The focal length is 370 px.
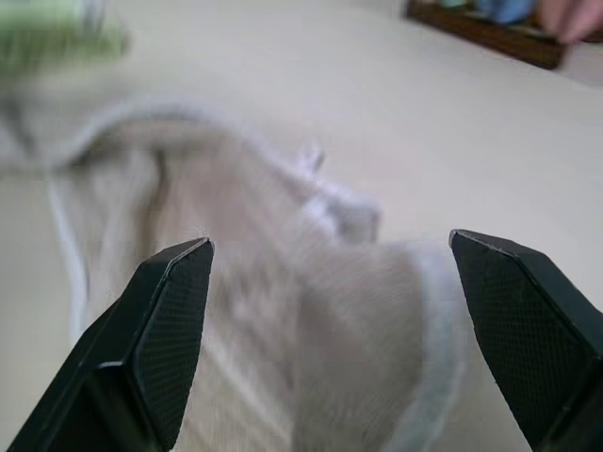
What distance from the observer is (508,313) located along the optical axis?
0.249ft

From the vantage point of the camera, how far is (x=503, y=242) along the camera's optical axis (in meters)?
0.086

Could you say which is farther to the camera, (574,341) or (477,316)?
(477,316)

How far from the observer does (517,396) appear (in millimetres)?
73

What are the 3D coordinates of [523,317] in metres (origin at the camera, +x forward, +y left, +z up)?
(0.071, -0.044, -0.018)

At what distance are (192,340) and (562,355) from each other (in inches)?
2.81

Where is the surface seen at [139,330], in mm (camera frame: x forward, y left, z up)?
(61, 26, -17)

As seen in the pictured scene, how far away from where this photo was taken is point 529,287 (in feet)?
0.227

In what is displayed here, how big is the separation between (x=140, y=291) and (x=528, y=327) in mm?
73

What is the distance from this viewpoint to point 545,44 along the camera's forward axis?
0.370m

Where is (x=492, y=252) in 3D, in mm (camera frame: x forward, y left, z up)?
(83, -44, -6)

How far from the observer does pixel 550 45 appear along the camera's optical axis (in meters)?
0.368

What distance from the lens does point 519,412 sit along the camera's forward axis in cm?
7.2

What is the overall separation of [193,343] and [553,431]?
0.072 m

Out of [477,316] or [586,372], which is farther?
[477,316]

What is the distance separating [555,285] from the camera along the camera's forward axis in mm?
67

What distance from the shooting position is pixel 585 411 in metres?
0.058
